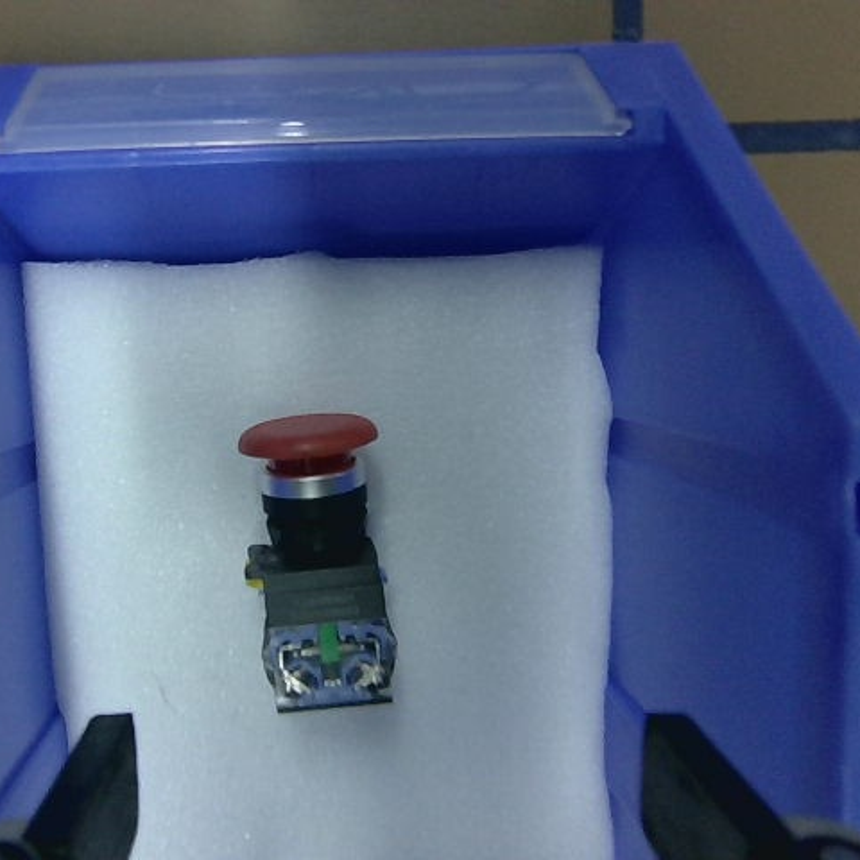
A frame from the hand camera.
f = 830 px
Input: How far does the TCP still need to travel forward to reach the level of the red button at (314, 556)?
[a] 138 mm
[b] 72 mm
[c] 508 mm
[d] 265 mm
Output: b
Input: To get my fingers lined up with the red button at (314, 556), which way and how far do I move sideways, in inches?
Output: 0.7 in to the left.
